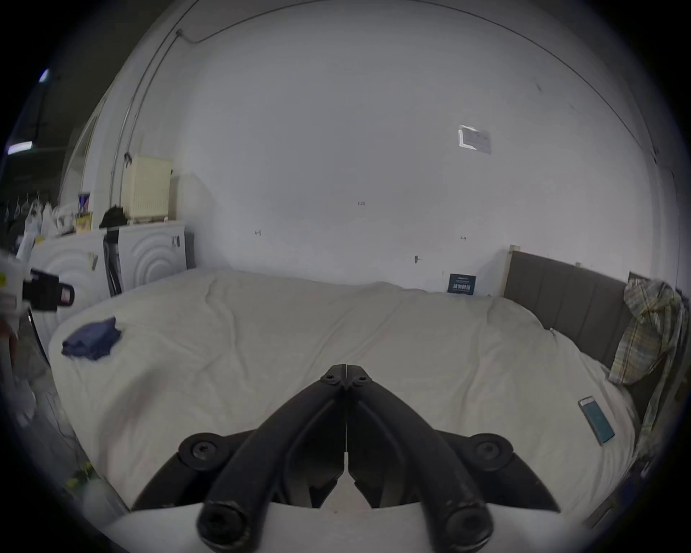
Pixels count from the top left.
**Question:** Estimate the true distance between the surface at (243, 205) and the surface at (253, 259). (in centimetres) Return JSON.
**Answer:** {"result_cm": 37.0}

**Question:** Estimate the true distance between the surface at (253, 176) and the surface at (492, 161). (in centimetres) Return JSON.
**Answer:** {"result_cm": 151.3}

**Question:** Estimate the true distance between the surface at (524, 314) and the surface at (338, 178). (in centimetres) Return JSON.
**Answer:** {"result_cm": 119.4}

**Question:** What's the camera's distance to the surface at (253, 259)? (in centimetres) Return JSON.
**Answer:** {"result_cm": 126.3}

**Question:** Report the depth value at the surface at (524, 314). (in centimetres) Return JSON.
**Answer:** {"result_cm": 69.3}

